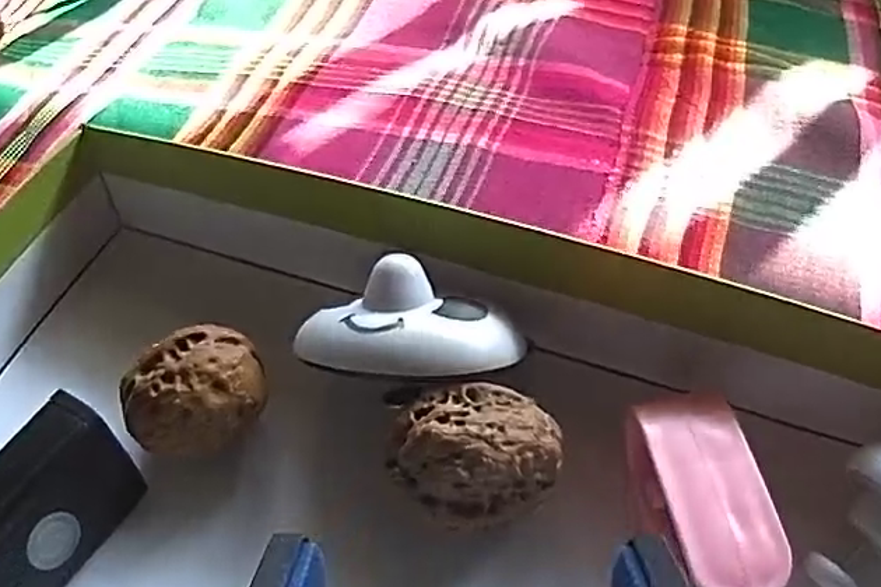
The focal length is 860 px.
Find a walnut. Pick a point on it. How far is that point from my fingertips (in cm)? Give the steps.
Where the fingertips would meet: at (466, 579), depth ≈ 12.9 cm
Walnut: at (189, 392), depth ≈ 15.8 cm
Ahead = object depth − fingertip depth = 15.8 − 12.9 = 2.9 cm
Right of the fingertips ≈ -5.2 cm
Down from the fingertips ≈ -2.7 cm
Straight-line distance = √(ahead² + right² + down²) = √(2.9² + (-5.2)² + (-2.7)²) = 6.5 cm
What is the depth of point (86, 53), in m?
0.28
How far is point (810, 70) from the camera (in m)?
0.25
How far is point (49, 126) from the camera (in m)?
0.25
